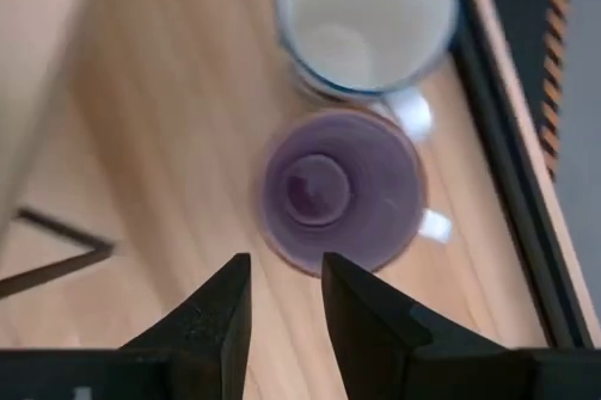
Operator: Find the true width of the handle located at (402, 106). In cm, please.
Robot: 1.9 centimetres.
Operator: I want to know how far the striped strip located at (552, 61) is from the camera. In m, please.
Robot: 0.292 metres.
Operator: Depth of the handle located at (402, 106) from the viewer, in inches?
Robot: 7.9 inches.
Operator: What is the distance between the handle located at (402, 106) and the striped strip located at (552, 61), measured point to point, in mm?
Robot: 186 millimetres.
